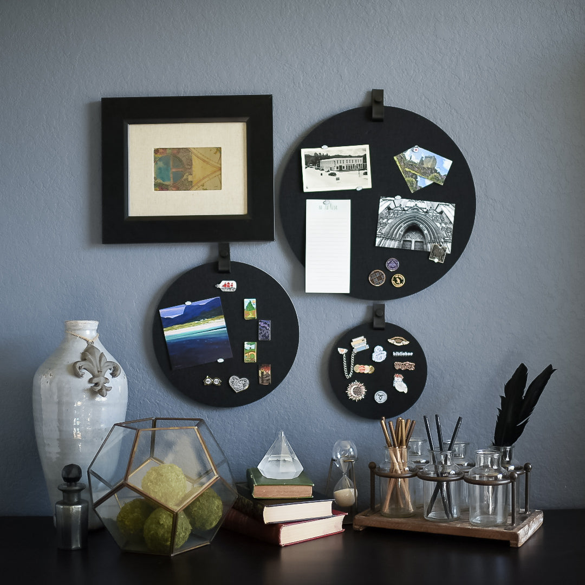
Query: How distant is the wooden tray seen at (453, 527) from the red book seen at (285, 527) in m?
Result: 0.31
Query: Less than 3 m between the lens and the red book seen at (285, 527)?
Result: Yes
Query: Order the brass geometric terrarium and the surface at (558, 171) by distance to the camera: which is closest?
Result: brass geometric terrarium
Query: How much more distant from the viewpoint is the surface at (183, 205) than the wooden tray seen at (453, 527) in m?
Result: 0.26
Query: Find the distance between the white ceramic jug vase and the camera. Answer in m.
Result: 1.79
